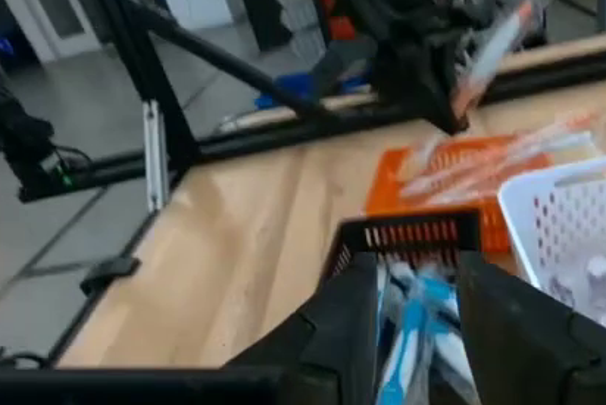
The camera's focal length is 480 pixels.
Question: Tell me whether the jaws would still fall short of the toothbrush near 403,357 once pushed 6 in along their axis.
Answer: no

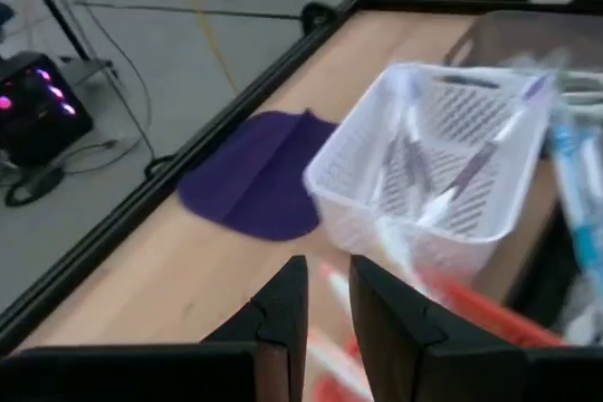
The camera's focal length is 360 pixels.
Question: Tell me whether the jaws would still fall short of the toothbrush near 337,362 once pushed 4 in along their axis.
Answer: no

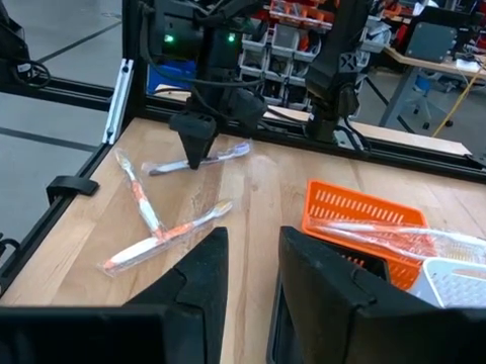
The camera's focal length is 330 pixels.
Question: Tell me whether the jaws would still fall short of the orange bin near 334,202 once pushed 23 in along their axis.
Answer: no

